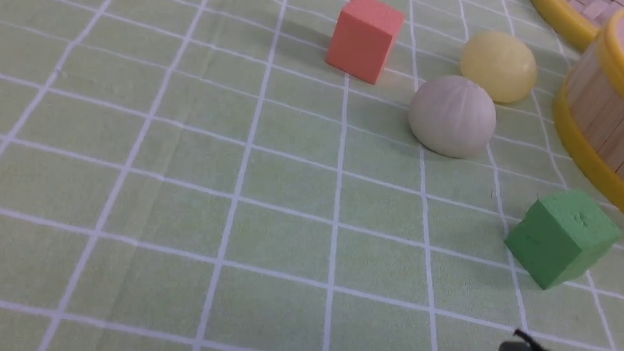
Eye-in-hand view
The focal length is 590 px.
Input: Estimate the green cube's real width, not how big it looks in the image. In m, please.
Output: It's about 0.048 metres across.
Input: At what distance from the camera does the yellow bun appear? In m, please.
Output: 0.387 metres from the camera.
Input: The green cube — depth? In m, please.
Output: It's roughly 0.279 metres from the lens.
